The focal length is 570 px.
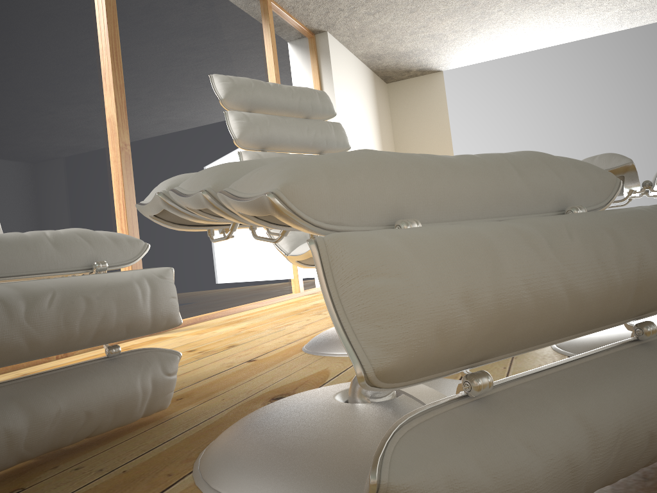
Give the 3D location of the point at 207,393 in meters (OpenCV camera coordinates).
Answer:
(-0.28, 0.38, 1.32)

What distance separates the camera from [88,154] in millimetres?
2612

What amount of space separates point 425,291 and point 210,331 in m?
2.37

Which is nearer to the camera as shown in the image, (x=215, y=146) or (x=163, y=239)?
(x=163, y=239)

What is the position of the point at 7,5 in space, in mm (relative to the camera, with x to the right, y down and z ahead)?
(-1300, -906, 2302)

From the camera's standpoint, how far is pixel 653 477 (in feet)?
2.06

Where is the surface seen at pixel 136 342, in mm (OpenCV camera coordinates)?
(-870, 512, 2575)

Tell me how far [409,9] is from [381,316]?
207 inches

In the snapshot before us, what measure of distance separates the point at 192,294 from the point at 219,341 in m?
1.00

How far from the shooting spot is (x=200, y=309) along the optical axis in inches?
129

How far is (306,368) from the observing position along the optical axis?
149 cm

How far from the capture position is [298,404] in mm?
889

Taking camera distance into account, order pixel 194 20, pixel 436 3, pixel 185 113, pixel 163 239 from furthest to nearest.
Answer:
pixel 436 3, pixel 194 20, pixel 185 113, pixel 163 239

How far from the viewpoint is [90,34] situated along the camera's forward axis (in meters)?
2.72

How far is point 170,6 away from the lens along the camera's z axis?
336 centimetres

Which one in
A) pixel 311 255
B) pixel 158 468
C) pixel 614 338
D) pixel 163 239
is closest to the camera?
pixel 158 468

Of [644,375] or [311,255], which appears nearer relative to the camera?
[644,375]

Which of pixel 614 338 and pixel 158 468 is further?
pixel 614 338

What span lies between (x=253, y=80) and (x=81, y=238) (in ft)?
3.74

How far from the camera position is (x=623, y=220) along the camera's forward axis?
0.62 m

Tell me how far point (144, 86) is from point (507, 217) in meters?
2.77

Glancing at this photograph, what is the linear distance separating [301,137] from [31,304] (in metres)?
1.35

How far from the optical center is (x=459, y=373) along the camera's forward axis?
1.23 metres
